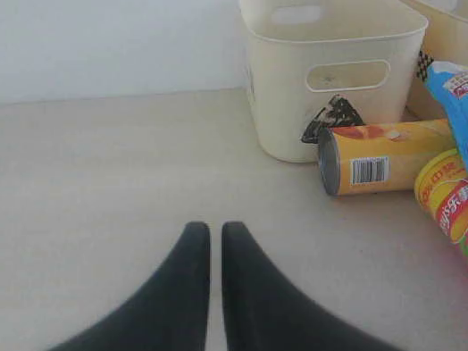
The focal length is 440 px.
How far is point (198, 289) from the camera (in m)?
0.081
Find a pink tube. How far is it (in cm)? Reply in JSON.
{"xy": [465, 216], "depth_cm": 32.5}
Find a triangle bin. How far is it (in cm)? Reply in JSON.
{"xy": [327, 65], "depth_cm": 42.3}
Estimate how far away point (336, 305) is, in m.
0.337
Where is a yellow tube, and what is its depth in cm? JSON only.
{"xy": [386, 157], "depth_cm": 40.4}
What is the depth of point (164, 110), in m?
0.642
